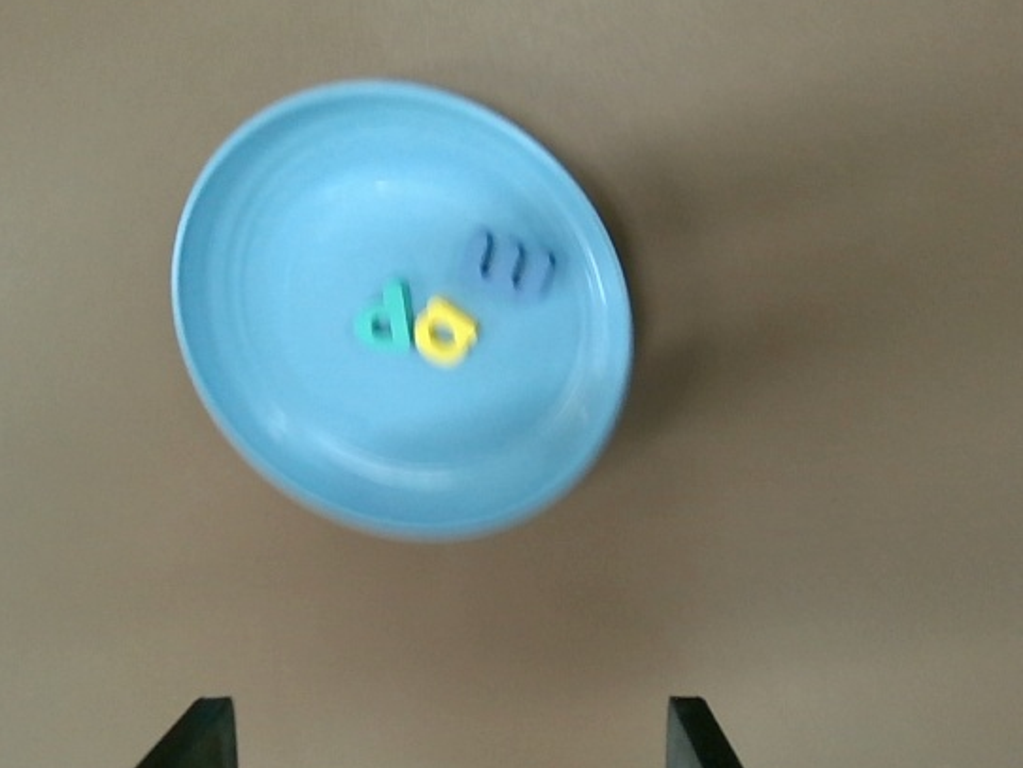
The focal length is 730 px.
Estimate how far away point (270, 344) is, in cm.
33.6
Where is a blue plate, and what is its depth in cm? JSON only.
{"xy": [357, 202], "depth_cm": 30.3}
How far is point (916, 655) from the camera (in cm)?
37.2
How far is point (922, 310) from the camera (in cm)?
29.5
